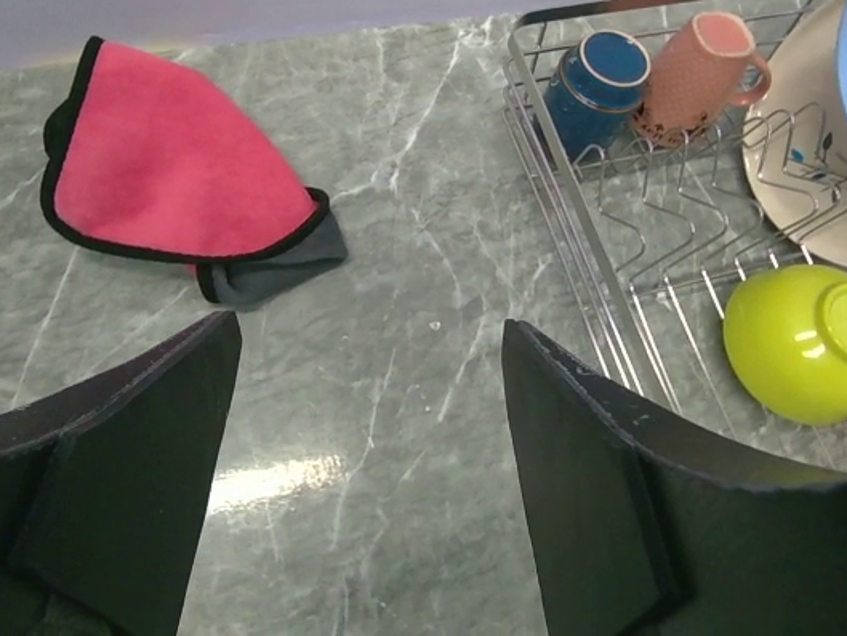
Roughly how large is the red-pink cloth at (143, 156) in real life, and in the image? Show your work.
Physical size ≈ 18.7 cm
Edges: (48, 125), (314, 214)
Size in pixels = √((314 − 48)² + (214 − 125)²) = 280 px
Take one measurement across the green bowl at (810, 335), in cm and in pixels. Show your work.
Physical size ≈ 10.4 cm
Edges: (814, 265), (814, 423)
Size in pixels = 423 − 265 = 158 px
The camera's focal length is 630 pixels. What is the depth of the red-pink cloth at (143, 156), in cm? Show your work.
Distance = focal length × physical size / size in pixels = 630 × 18.7 / 280 = 42.1 cm
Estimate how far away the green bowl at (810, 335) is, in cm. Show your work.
Distance = focal length × physical size / size in pixels = 630 × 10.4 / 158 = 41.5 cm
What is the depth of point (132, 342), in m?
0.422
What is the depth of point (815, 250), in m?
0.495
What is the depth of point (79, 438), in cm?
7.6
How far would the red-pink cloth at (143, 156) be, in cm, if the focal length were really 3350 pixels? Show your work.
Distance = focal length × physical size / size in pixels = 3350 × 18.7 / 280 = 223.7 cm
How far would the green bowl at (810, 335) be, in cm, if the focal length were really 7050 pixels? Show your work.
Distance = focal length × physical size / size in pixels = 7050 × 10.4 / 158 = 464.1 cm
